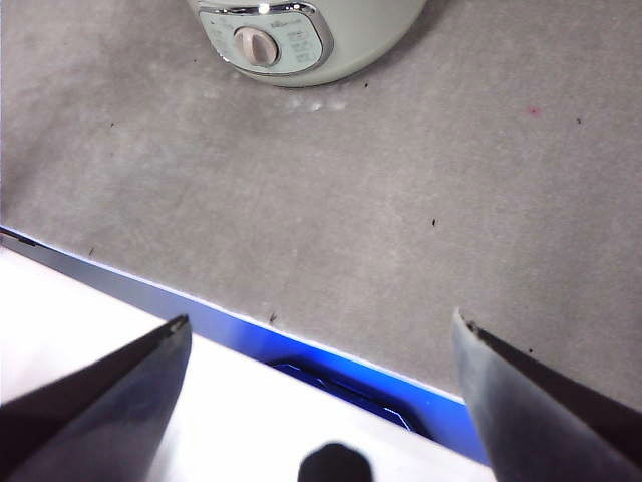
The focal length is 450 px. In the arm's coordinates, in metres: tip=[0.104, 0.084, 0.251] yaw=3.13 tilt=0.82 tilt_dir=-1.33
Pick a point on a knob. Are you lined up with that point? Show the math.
Knob: at (255, 44)
Spot straight below the gripper: (409, 407)
Gap right in the image ≈ -0.103 m
Gap up in the image ≈ 0.282 m
Image right, in the arm's axes = (cos(yaw), sin(yaw)) = (cos(3.13), sin(3.13)) = (-1.000, 0.012)
Image up, in the arm's axes = (-sin(yaw), cos(yaw)) = (-0.012, -1.000)
Move = gap right × image right + gap up × image up = -0.103 × (-1.000, 0.012) + 0.282 × (-0.012, -1.000) = (0.100, -0.283) m
Goal = tip + move = (0.104, 0.084) + (0.100, -0.283) = (0.204, -0.199) m
Length of the move = √(0.100² + (-0.283)²) = 0.300 m
Lined up (within 0.02 m)? 0.300 ≥ 0.02, so no
